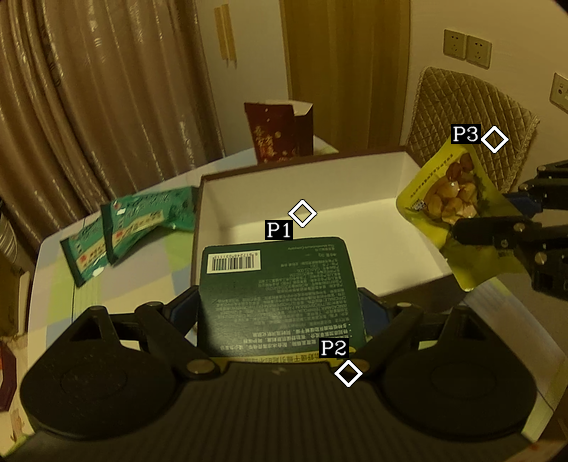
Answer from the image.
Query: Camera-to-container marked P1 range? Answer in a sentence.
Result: Measured from the camera, the container marked P1 is 46.9 centimeters away.
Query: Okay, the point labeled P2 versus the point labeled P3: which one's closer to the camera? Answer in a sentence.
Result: Of the two, the point labeled P2 and the point labeled P3, the one nearest the camera is the point labeled P2.
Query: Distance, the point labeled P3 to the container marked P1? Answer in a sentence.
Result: Measured point to point, the point labeled P3 and the container marked P1 are 62.5 centimeters apart.
